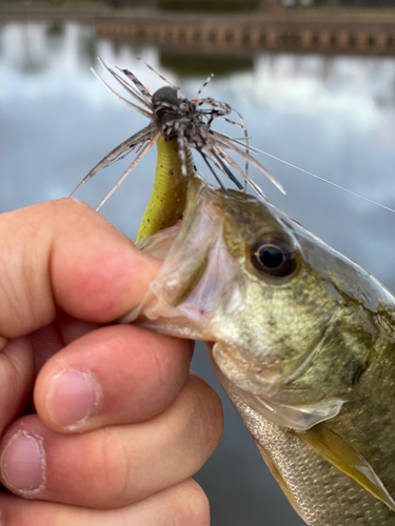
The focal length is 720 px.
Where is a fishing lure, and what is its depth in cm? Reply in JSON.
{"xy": [179, 130], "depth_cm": 15.5}
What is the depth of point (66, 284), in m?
0.16
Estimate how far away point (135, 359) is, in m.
0.16
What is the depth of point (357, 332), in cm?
17.7
